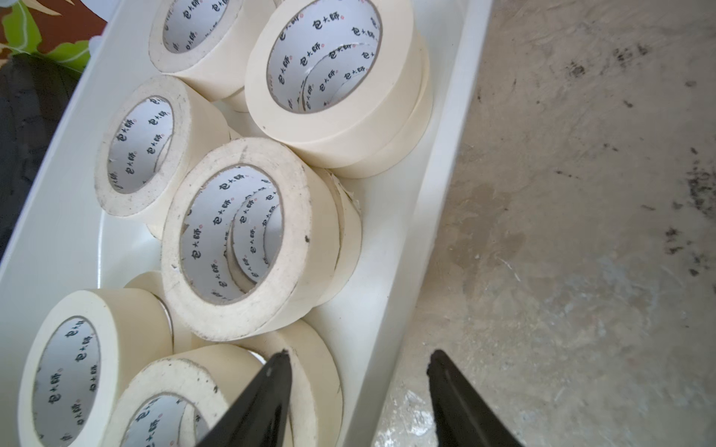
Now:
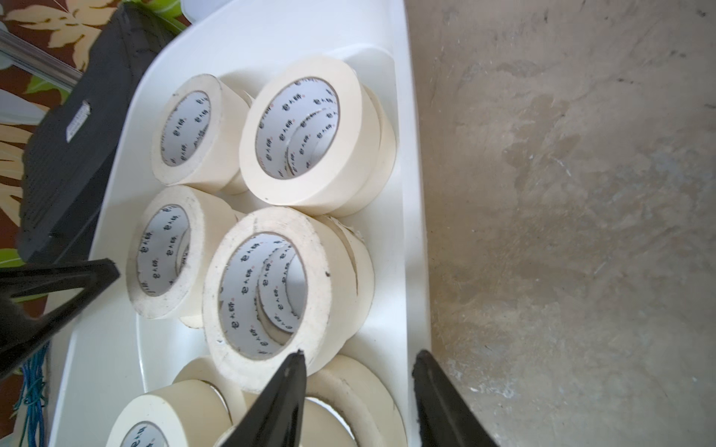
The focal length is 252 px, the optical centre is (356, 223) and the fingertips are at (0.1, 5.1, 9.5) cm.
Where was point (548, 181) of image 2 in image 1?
[497, 286]
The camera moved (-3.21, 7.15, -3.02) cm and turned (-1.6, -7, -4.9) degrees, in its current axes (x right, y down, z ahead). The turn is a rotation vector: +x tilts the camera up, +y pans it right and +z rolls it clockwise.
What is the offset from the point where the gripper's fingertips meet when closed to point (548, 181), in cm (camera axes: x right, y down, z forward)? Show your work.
Same point in image 1: (497, 286)
Lens distortion: small
With the camera's turn undone = (497, 286) rotated by (1.6, 7, 4.9) degrees = (533, 297)
Parallax in y = 297 - 181 = 116 px
Pixels from centre = 297 - 223 = 74 px
Depth = (focal length × move down - pixels from centre × move ahead) / parallax = (252 × 7.15 - 74 × (-3.02)) / 116 = (1801.8 - (-223.48)) / 116 = 2025.28 / 116 = 17.5 cm
Right of the camera ≈ 13.4 cm
Down from the camera ≈ -2.7 cm
From the fingertips = (right, down, depth) - fingertips = (13.4, -2.7, 17.5) - (0.1, 5.1, 9.5) = (13.3, -7.8, 8.0) cm
If I closed now, would that point be between the fingertips? no
